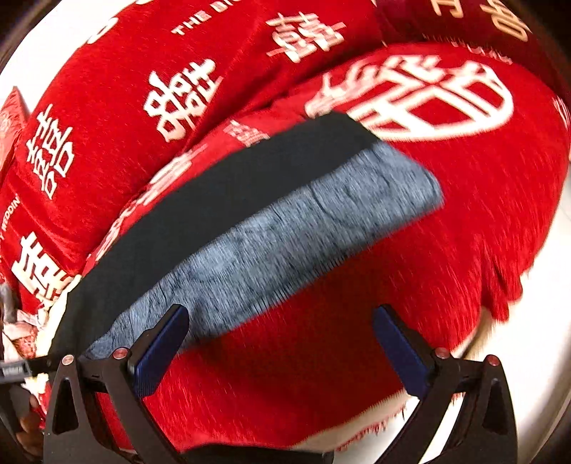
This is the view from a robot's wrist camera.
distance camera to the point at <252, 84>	36 centimetres.
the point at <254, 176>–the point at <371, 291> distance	11 centimetres.
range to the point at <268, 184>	15 centimetres.
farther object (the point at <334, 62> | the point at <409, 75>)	The point at <334, 62>.
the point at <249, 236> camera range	13 centimetres.
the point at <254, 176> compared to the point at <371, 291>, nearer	The point at <371, 291>.
